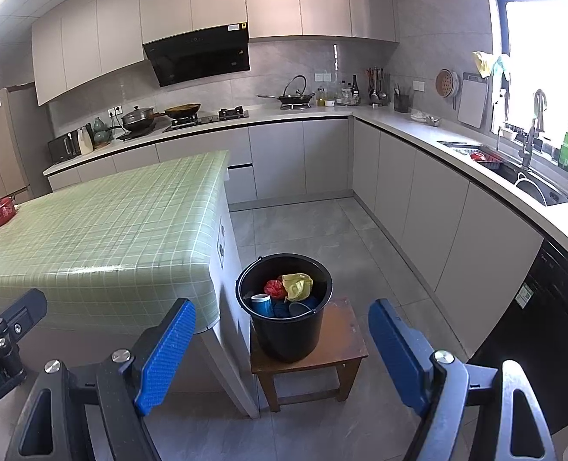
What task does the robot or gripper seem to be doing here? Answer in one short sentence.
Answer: It seems to be putting trash into a bin or sorting through what's in it.
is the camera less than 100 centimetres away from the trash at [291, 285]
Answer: yes
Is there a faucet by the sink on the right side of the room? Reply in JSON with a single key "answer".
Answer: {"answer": "yes"}
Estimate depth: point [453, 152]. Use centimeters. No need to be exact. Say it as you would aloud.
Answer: ninety-five centimetres
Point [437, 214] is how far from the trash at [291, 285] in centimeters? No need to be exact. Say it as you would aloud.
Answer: eighty-five centimetres
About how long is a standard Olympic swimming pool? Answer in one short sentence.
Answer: An Olympic swimming pool is 50 meters long.
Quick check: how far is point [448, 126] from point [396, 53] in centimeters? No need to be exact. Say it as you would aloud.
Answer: ninety-five centimetres
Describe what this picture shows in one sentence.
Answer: A kitchen with light grey cabinets, a green checkered tabletop and a black bucket of discarded items on a small wooden stool, seen between black and blue gripper fingers.
